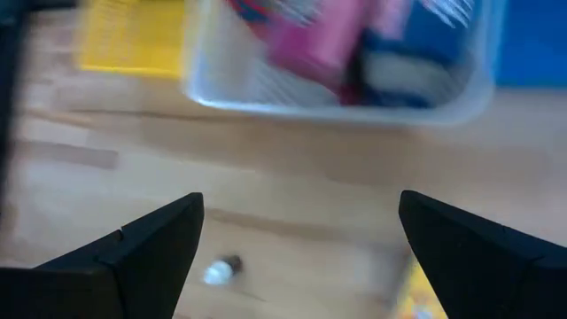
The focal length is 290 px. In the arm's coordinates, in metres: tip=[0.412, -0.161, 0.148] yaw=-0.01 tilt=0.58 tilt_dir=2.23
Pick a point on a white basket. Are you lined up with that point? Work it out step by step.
White basket: pixel (235, 83)
Spot straight below the gripper: (359, 192)
Offset right in the image ~ -0.118 m
Offset up in the image ~ 0.106 m
Image right, in the arm's axes = (cos(yaw), sin(yaw)) = (cos(-0.01), sin(-0.01)) = (1.000, -0.010)
Image up, in the arm's axes = (-sin(yaw), cos(yaw)) = (0.010, 1.000)
Move = offset right * image right + offset up * image up = -0.118 * (1.000, -0.010) + 0.106 * (0.010, 1.000) = (-0.117, 0.107) m
New position = tip + move = (0.412, -0.161) + (-0.117, 0.107) = (0.295, -0.054) m
Distance to move = sqrt((-0.117)**2 + 0.107**2) = 0.159 m
Lined up (within 0.02 m)? 0.159 >= 0.02, so no
